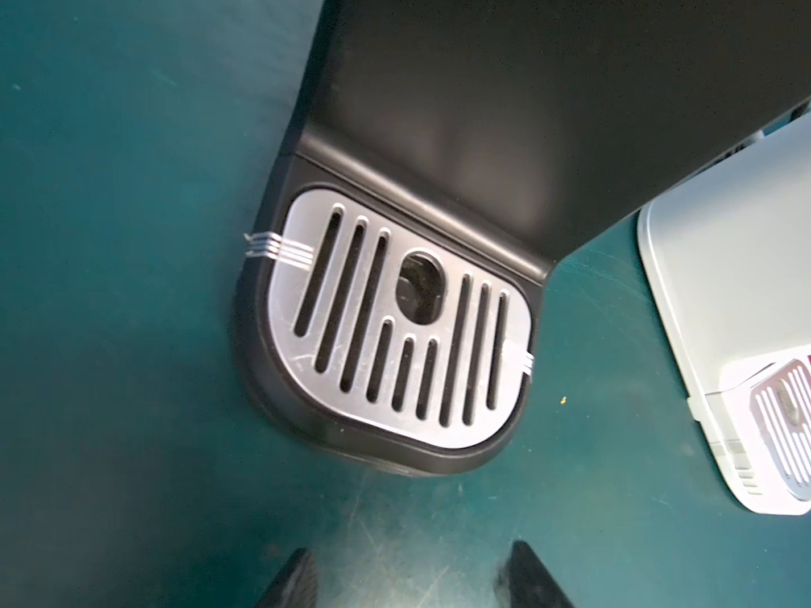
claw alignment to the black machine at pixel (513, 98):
Right: 1.2 inches, up: 3.6 inches.
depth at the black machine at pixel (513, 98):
4.3 inches.
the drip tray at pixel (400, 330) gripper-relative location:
Left: 0.2 inches, up: 0.9 inches, forward: 2.2 inches.
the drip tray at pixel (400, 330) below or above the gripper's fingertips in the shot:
Above.
